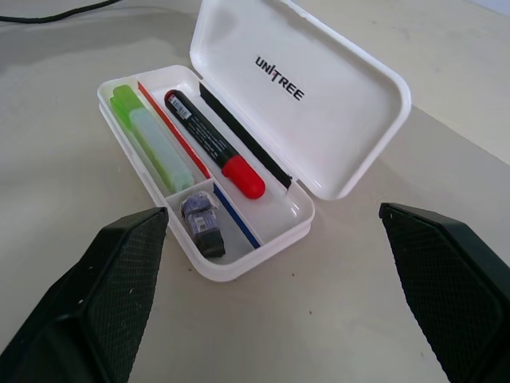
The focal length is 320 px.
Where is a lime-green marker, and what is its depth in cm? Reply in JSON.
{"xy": [128, 108], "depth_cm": 23.7}
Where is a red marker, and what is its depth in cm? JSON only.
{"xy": [234, 167], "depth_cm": 22.5}
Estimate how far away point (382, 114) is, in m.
0.17
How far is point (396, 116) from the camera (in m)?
0.17
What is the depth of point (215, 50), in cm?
26.9
